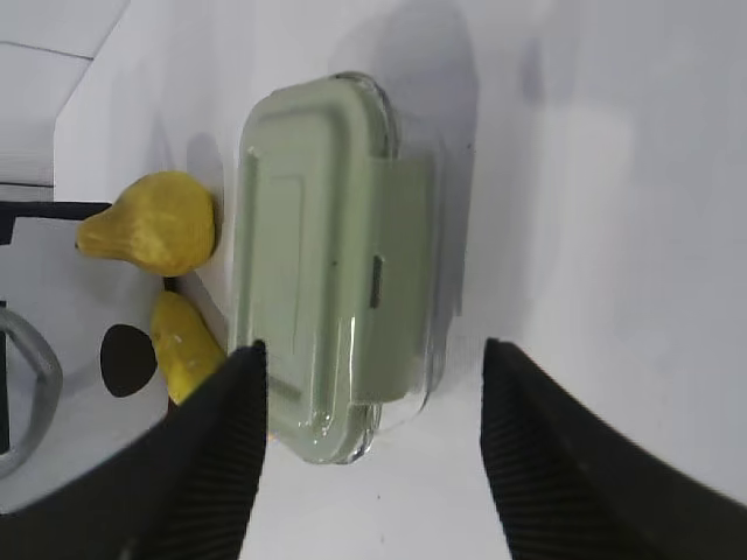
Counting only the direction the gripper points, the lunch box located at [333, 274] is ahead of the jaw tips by 83 millimeters.
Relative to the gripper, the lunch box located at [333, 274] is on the left.
